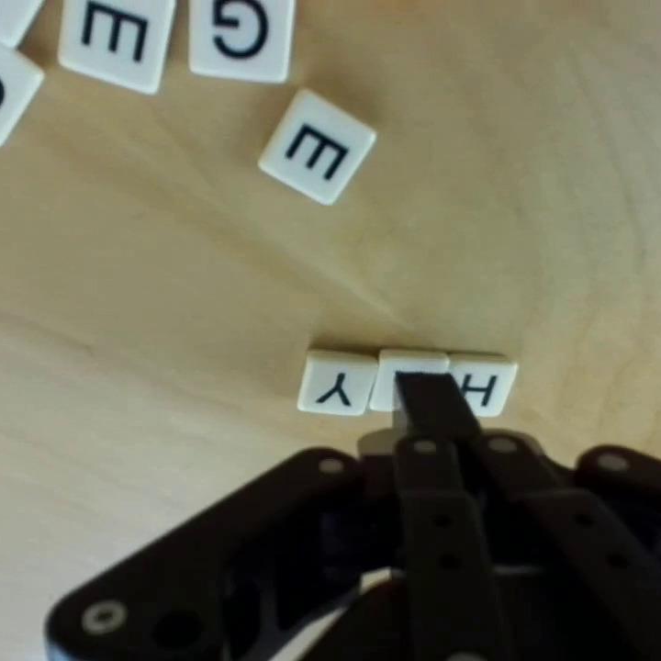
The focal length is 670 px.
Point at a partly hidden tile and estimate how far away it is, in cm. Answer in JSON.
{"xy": [240, 28], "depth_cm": 12.5}
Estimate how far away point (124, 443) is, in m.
0.192
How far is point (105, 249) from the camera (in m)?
0.154
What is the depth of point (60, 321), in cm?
16.6
